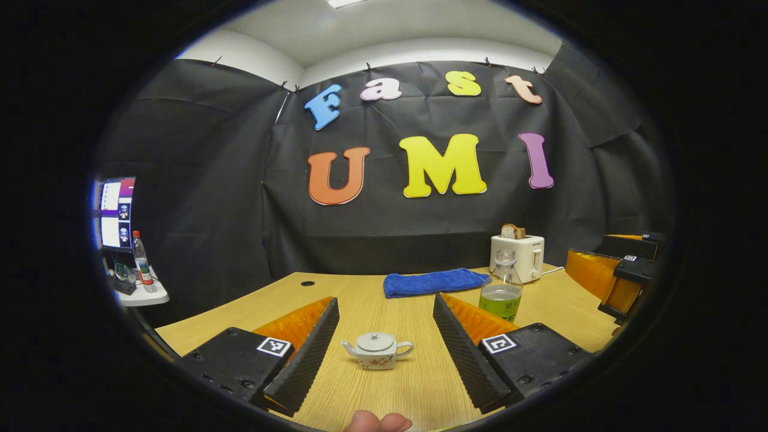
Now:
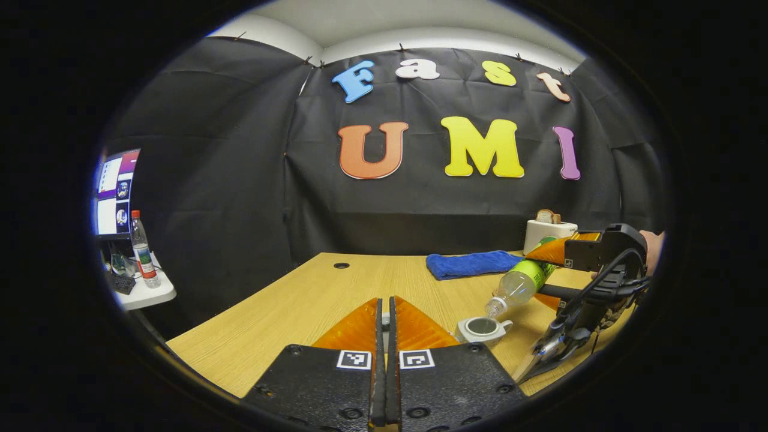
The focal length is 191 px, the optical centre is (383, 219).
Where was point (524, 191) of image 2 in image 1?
[488, 206]
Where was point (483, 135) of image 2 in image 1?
[442, 153]
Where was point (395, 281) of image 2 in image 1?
[348, 298]
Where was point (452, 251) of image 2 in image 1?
[411, 270]
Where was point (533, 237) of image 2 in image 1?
[496, 253]
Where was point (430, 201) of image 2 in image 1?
[389, 223]
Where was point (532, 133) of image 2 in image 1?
[496, 144]
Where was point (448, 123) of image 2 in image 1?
[406, 145]
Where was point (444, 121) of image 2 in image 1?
[402, 143]
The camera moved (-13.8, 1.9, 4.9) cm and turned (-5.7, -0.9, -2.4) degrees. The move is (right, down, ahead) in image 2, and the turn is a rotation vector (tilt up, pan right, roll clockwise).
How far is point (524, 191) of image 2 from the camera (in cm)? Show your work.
Same point in image 1: (488, 206)
Lens distortion: too large to triangulate
Estimated depth ≈ 60.2 cm
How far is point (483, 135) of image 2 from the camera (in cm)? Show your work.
Same point in image 1: (442, 153)
Lens distortion: too large to triangulate
Estimated depth ≈ 63.3 cm
